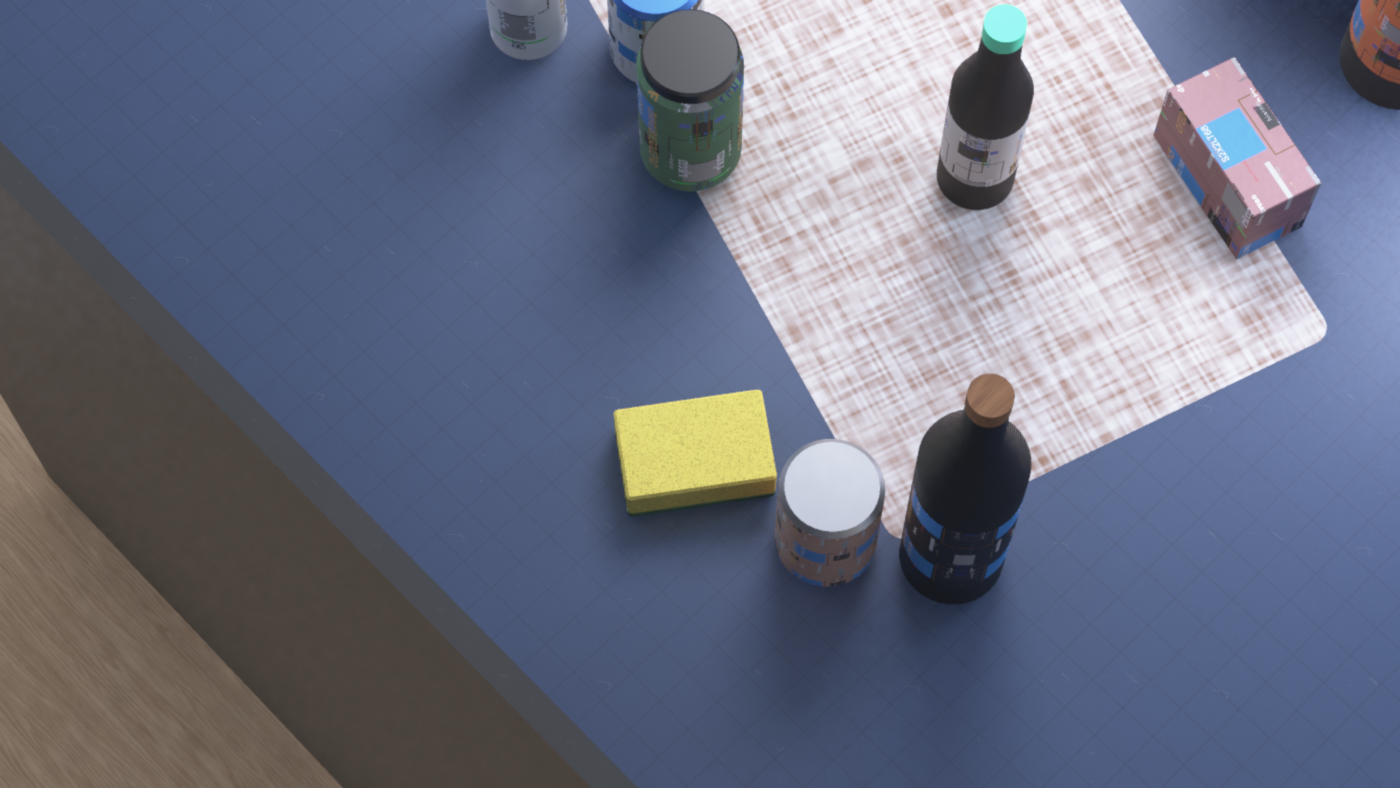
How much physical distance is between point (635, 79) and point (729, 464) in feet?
1.11

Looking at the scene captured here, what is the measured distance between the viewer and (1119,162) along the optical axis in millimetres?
2190

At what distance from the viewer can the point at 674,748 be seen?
2.01 meters

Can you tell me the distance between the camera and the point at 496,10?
2169mm

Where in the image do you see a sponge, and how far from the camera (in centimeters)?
[695,453], 205.8 centimeters

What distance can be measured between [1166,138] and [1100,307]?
14.5 centimetres

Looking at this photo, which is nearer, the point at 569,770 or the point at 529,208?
the point at 569,770

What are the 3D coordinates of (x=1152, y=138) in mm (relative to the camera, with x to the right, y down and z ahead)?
(348, -197, 2198)

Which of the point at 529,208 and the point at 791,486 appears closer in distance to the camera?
the point at 791,486

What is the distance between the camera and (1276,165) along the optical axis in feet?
6.91

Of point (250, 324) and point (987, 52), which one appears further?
point (250, 324)

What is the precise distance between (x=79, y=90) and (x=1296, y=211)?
934 mm

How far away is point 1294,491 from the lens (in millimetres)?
2087

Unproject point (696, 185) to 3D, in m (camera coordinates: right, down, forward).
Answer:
(-0.003, -0.158, 2.164)

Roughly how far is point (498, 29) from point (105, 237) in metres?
0.34

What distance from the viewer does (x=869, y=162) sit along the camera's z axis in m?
2.19

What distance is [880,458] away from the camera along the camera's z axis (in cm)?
209.6

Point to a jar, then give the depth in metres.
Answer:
(690,100), 2.046 metres

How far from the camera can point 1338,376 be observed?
212.2cm
